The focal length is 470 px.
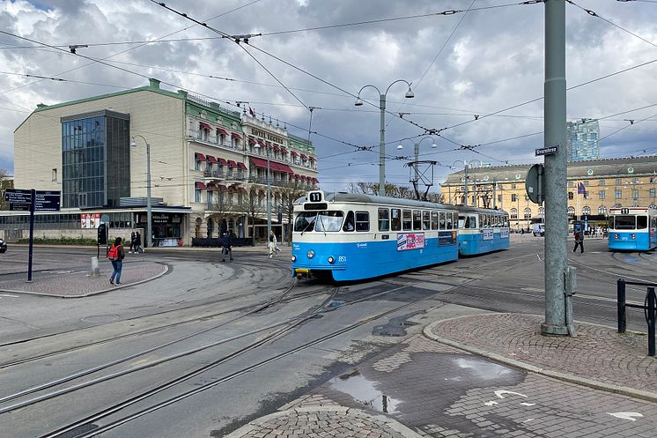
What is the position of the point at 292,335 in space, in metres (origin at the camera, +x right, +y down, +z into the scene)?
(-0.66, 2.17, 8.81)

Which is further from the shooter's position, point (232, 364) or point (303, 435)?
point (232, 364)

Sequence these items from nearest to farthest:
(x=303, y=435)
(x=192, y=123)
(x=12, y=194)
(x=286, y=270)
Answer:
(x=303, y=435) < (x=12, y=194) < (x=286, y=270) < (x=192, y=123)

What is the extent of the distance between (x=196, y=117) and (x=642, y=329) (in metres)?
52.0

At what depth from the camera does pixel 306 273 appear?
1563 centimetres

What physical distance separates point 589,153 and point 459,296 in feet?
255

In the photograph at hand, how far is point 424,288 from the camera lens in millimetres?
15000

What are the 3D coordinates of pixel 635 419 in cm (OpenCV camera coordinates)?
(305, 199, 471)

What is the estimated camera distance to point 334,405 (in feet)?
16.8

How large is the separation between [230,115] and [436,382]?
58612 millimetres

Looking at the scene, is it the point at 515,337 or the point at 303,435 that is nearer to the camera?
the point at 303,435

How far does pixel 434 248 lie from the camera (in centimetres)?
2180

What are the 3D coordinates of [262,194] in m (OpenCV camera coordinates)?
(-9.08, -3.37, 64.62)

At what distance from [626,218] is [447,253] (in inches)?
683

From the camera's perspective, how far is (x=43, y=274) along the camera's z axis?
20219mm

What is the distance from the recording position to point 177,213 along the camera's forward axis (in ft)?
173

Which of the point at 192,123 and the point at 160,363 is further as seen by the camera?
the point at 192,123

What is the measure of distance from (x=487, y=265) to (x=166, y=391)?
20566 millimetres

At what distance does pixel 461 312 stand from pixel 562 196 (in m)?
3.95

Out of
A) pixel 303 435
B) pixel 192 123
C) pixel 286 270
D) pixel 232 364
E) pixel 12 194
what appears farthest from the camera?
pixel 192 123

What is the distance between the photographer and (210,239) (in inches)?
1912

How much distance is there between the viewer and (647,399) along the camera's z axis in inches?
204

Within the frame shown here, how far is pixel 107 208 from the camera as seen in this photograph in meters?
52.2
